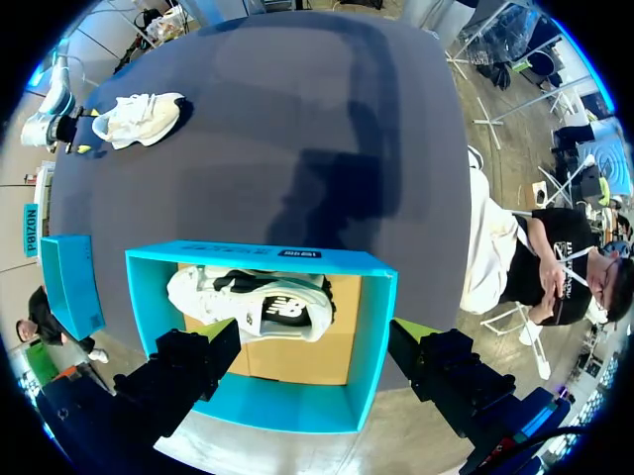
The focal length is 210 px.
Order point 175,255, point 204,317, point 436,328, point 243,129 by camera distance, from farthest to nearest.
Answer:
point 436,328 → point 243,129 → point 204,317 → point 175,255

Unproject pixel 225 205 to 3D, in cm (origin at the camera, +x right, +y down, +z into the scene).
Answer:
(-16.1, -6.6, 34.7)

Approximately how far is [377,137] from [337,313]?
1.080 feet

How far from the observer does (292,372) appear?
14.64 inches

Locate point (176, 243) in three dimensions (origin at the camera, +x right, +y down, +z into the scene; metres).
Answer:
(-0.237, 0.003, 0.302)

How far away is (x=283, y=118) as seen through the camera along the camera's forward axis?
33.2 cm

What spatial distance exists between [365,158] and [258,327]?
1.035 ft

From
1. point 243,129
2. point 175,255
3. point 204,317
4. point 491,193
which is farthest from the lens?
point 491,193

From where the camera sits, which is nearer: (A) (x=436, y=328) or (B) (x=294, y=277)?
(B) (x=294, y=277)

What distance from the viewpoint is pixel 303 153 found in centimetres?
33.9

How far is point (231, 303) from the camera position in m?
0.262

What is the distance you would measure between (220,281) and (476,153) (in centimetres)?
83.5

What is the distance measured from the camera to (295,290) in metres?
0.278

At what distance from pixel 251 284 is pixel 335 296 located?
0.151 meters

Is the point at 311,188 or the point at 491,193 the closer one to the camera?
the point at 311,188

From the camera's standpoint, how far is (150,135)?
0.977ft

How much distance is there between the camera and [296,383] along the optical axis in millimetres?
374

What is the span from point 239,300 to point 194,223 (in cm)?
19.2

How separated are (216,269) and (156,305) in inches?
5.65

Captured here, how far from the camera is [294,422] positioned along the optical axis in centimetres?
26.6

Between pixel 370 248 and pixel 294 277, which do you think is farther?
pixel 370 248

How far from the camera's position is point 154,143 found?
1.091ft

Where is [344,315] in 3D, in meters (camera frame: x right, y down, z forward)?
(0.052, 0.132, 0.362)
